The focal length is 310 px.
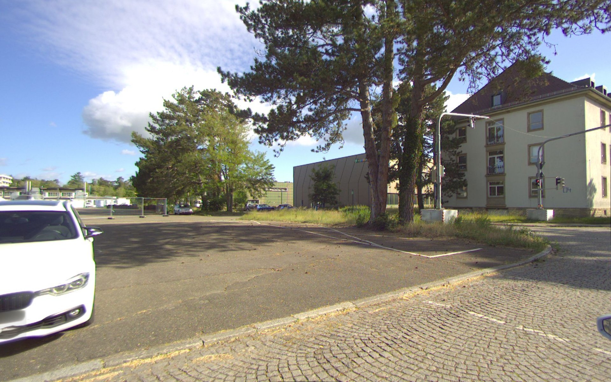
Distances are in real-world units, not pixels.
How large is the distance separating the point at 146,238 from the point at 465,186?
130ft

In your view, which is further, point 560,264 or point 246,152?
point 246,152

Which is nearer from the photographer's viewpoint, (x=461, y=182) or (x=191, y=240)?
(x=191, y=240)

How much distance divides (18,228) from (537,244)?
13.0 m

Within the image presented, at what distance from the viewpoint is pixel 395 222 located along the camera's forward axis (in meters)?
15.0

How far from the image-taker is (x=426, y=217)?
15.9 meters

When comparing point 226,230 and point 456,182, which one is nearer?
point 226,230

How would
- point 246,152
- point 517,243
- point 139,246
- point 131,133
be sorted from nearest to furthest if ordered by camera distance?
point 139,246 → point 517,243 → point 131,133 → point 246,152

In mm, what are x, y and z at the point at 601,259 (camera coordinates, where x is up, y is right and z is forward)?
(-1658, 7631, 8138)

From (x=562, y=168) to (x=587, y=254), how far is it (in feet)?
97.4

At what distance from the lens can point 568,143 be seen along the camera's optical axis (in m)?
31.5

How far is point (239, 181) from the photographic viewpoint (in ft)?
144

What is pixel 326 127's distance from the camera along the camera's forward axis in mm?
13394

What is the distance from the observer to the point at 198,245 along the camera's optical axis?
9.25 metres

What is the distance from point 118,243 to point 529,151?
39906mm

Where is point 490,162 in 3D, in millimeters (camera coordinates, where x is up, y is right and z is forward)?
(3773, 23278, 39846)

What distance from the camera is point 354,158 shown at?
58.0 m

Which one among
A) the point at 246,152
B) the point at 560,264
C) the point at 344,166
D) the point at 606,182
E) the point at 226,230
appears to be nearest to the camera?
the point at 560,264

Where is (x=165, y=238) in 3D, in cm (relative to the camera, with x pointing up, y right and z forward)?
(-144, -465, 1028)

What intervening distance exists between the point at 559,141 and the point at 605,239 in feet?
83.5

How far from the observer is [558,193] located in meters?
32.2

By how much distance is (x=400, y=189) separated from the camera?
51.0ft

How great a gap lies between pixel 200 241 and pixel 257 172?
3083 cm
